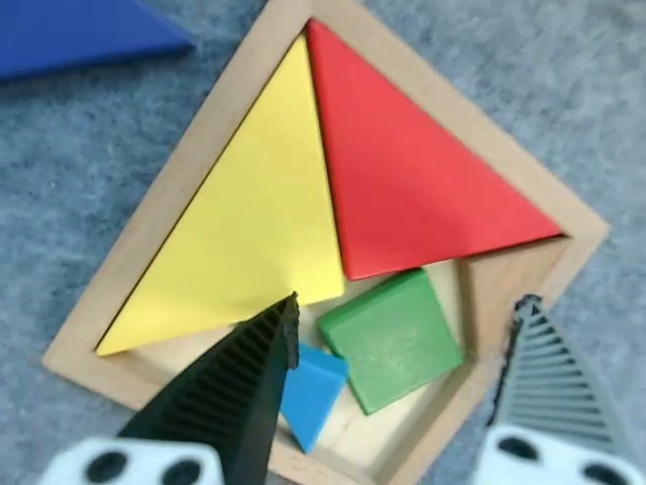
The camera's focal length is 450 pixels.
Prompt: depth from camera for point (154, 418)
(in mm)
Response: 83 millimeters or so.

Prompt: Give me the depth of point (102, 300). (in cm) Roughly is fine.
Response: The camera is 12 centimeters from point (102, 300).

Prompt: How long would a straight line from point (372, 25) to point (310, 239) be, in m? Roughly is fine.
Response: About 0.06 meters, straight-line.

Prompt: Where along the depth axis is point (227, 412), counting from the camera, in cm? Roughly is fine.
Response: 9 centimeters.

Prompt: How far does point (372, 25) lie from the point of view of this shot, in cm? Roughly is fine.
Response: I'd estimate 12 centimeters.

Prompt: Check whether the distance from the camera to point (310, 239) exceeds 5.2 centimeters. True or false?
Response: true

